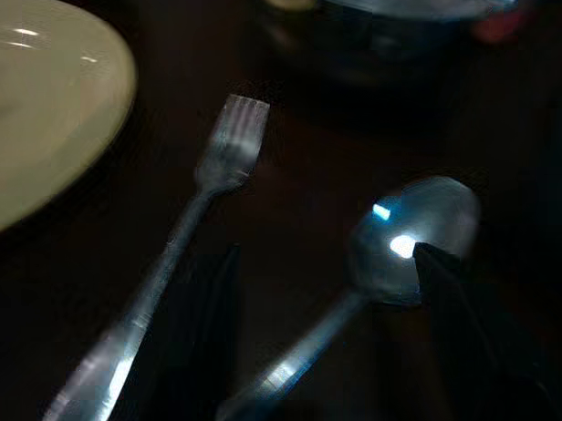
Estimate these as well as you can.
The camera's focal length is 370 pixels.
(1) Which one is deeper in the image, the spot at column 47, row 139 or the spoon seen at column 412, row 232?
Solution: The spot at column 47, row 139 is more distant.
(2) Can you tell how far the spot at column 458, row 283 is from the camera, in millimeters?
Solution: The spot at column 458, row 283 sits about 82 mm away.
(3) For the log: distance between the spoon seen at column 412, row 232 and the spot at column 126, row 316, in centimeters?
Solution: I get 11.4 cm.
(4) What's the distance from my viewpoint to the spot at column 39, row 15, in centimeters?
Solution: About 22.9 cm from the camera.
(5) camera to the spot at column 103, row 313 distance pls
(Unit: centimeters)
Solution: Its depth is about 13.8 cm.
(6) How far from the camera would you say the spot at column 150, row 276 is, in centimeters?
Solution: Around 14.7 cm.
